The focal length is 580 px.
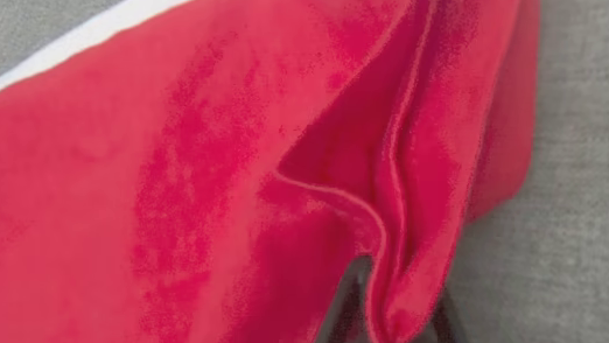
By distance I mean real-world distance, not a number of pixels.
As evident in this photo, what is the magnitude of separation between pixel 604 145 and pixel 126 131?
0.105m

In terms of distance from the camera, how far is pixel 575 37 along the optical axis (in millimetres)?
107

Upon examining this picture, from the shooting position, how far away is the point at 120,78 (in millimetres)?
145

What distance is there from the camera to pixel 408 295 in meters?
0.084

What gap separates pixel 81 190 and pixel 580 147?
0.371 ft

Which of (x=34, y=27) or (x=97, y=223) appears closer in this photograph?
(x=97, y=223)

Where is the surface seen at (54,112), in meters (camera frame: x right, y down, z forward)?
(-0.062, -0.015, 0.153)

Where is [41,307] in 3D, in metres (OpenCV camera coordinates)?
(-0.061, 0.032, 0.143)

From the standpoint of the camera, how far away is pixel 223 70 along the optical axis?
0.131 m

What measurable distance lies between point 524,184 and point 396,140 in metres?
0.026

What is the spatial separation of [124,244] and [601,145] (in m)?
0.101

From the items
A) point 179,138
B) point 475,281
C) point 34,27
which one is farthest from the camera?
point 34,27

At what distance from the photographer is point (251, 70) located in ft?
0.419

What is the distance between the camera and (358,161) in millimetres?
103

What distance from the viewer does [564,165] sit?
0.328 feet

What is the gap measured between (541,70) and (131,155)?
0.093 metres

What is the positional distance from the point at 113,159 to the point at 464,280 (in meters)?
0.086

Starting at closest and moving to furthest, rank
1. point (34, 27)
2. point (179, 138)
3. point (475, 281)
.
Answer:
point (475, 281)
point (179, 138)
point (34, 27)

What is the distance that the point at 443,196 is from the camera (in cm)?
9.3

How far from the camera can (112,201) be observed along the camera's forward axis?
0.456ft

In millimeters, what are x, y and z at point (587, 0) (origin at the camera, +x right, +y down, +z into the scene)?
(57, -34, 109)

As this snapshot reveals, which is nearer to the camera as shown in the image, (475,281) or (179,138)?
(475,281)
